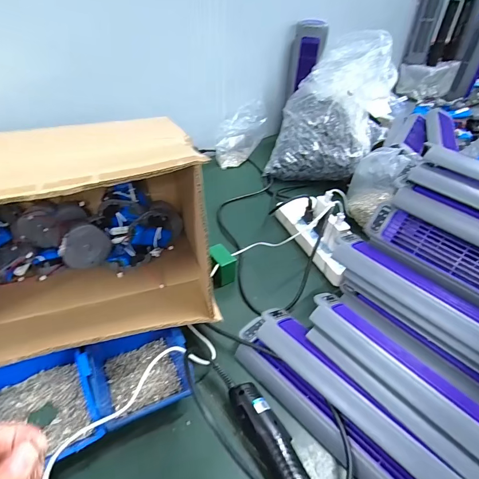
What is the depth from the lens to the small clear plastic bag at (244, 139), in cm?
94.0
